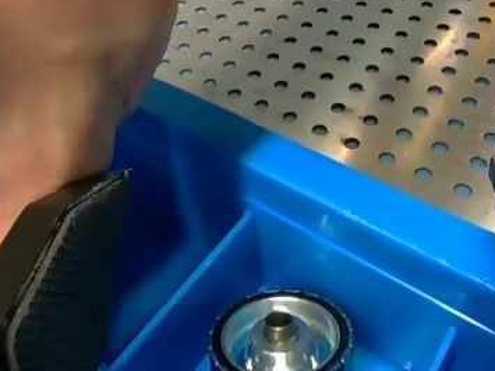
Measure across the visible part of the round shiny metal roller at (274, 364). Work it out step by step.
Real size ≈ 3.2 cm
Edge pixels: (212, 364), (352, 364)
Apparent size = 352 - 212 = 140 px
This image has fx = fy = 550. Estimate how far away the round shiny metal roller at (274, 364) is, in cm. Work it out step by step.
Depth = focal length · real size / apparent size = 550 · 3.2 / 140 = 12.6 cm
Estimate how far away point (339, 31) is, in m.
0.289
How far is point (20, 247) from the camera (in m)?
0.072
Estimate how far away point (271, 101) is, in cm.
25.4
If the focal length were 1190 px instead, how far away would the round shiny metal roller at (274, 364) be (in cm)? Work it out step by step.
Depth = focal length · real size / apparent size = 1190 · 3.2 / 140 = 27.2 cm
